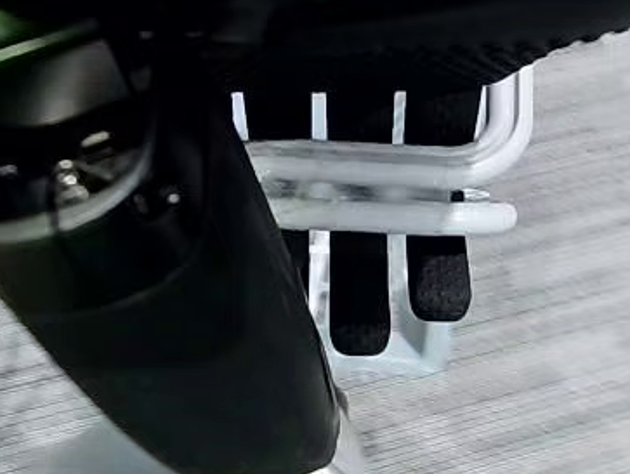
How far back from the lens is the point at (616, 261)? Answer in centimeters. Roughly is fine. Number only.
67
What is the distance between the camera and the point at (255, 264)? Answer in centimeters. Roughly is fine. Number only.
6
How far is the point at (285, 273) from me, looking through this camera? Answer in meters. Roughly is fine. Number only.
0.07
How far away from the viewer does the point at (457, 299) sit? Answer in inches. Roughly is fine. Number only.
5
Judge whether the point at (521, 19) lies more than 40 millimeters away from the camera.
yep
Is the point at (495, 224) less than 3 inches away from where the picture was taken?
nope
